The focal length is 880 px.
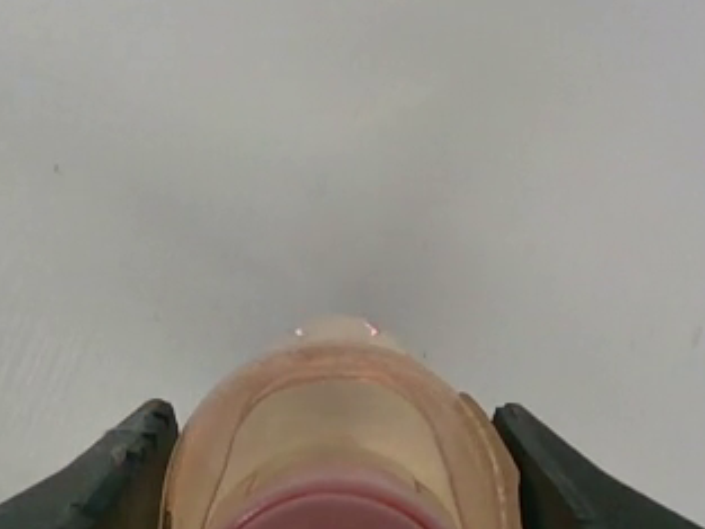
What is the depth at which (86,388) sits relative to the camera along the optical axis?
0.353 m

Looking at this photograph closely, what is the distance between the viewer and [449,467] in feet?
0.343

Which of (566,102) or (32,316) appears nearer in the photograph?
(32,316)

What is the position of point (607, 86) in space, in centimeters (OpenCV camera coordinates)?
(11.0, -7.6, 38.5)

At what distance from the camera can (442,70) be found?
38.2cm

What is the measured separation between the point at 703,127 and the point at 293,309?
0.194 m

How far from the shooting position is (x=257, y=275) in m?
0.364

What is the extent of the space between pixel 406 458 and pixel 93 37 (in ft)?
1.057

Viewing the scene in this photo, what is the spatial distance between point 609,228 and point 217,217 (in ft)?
0.543

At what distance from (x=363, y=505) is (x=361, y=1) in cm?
32.9

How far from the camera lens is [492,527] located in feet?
0.376

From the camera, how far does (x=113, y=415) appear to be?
0.352m

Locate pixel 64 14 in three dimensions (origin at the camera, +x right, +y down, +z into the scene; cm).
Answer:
(-12.3, -10.6, 37.8)

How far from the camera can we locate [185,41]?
37.9cm

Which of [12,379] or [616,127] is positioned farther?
[616,127]

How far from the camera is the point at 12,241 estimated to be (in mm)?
361

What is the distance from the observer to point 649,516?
9.5cm

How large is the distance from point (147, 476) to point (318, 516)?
0.041m

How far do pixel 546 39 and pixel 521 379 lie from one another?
148 mm

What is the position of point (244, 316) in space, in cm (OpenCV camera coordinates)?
(-4.5, 2.2, 36.1)
